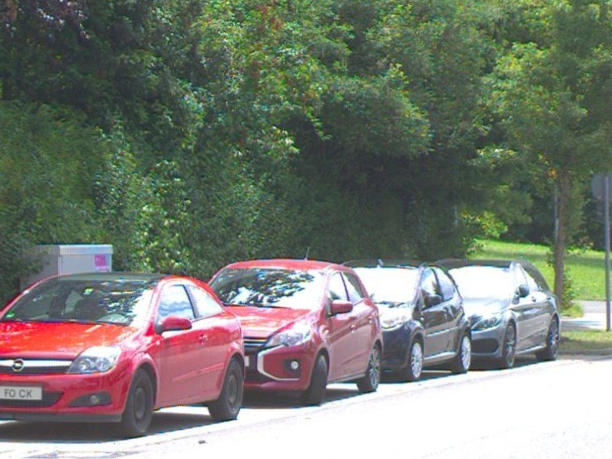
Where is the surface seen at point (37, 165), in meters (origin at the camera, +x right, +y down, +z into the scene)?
(-3.18, -0.76, 33.87)

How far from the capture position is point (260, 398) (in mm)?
27346

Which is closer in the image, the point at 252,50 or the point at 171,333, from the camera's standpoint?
the point at 171,333

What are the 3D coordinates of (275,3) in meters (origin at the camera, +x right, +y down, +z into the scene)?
(-0.47, -3.42, 43.68)

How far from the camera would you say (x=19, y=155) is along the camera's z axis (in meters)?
33.5

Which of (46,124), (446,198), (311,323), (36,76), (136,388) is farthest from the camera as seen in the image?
(446,198)

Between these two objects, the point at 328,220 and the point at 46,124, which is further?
the point at 328,220

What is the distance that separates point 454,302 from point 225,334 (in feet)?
30.1

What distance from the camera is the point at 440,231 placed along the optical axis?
49040 millimetres

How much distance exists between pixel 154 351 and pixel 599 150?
2065 cm

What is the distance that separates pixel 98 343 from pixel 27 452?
6.19 feet

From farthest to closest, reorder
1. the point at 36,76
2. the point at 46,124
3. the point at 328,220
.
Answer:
the point at 328,220
the point at 36,76
the point at 46,124

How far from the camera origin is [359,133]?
44.7 meters

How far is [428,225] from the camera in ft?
160

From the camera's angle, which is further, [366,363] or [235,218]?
[235,218]

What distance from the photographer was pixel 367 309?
30456 millimetres

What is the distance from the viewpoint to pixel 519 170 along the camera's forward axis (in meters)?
48.9

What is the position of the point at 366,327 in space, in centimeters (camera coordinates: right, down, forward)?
(66, 105, 3087)

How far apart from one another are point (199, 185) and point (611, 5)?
9.06 m

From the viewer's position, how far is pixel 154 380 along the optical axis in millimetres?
24505

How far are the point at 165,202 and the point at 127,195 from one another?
19.1 inches

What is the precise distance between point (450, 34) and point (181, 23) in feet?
19.8

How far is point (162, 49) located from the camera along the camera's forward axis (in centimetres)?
3854
